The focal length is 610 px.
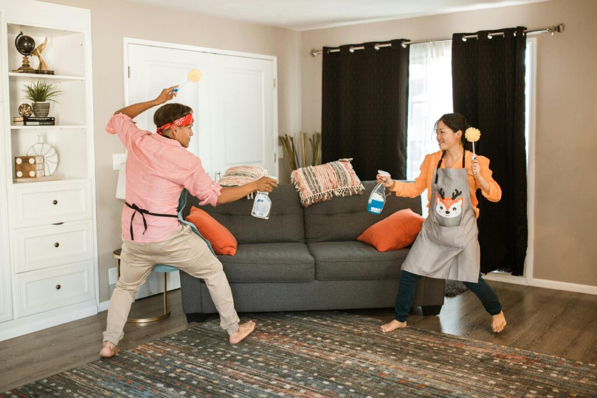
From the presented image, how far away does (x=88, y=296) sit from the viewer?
14.0 ft

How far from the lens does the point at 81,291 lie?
423 cm

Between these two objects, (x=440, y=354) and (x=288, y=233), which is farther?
(x=288, y=233)

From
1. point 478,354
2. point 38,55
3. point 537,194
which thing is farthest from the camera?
point 537,194

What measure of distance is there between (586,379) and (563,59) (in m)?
2.54

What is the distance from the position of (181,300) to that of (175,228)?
1099 mm

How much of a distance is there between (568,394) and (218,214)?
8.53 feet

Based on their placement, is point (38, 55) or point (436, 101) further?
point (436, 101)

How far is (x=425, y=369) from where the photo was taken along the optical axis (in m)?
3.21

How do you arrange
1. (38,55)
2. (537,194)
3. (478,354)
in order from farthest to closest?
1. (537,194)
2. (38,55)
3. (478,354)

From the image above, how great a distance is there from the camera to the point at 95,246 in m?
4.30

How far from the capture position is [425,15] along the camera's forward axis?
5.19m

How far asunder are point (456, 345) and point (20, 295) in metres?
2.70

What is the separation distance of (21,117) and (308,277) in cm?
211

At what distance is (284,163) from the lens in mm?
6023

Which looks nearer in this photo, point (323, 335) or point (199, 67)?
point (323, 335)

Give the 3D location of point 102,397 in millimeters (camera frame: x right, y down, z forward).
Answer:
(-922, 937, 2893)

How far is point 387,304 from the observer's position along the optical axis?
13.6ft

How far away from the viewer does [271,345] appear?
3584mm

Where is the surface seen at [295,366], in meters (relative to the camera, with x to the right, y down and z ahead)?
(-0.02, 0.89, 3.26)

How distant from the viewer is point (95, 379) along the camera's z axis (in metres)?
3.11

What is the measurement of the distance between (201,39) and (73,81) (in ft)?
3.99

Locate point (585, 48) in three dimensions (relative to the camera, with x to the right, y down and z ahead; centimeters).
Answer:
(211, -111, 450)
